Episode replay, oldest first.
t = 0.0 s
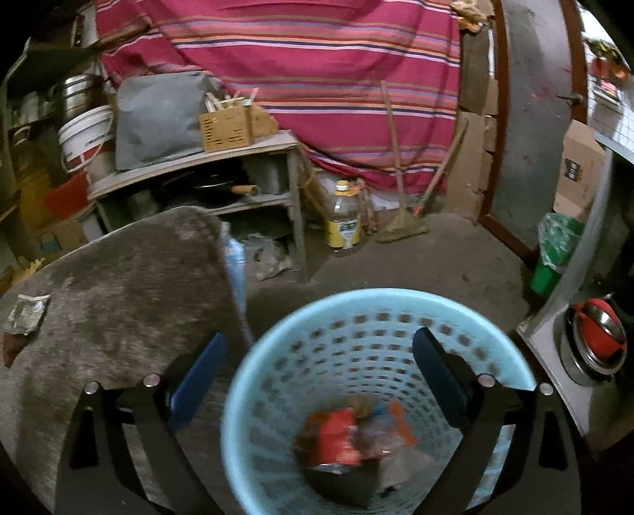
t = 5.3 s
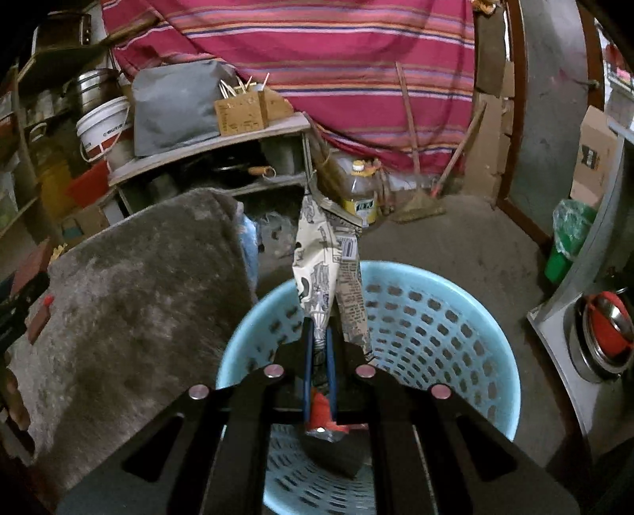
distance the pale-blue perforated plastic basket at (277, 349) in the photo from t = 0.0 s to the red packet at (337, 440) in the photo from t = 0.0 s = 15.5 centimeters
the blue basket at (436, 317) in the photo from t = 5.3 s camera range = 24.0 centimeters
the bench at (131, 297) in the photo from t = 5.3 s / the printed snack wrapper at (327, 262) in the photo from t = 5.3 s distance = 29.4 centimeters
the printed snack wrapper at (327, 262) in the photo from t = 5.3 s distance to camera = 12.5 centimeters
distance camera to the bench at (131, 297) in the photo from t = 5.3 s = 25.6 centimeters
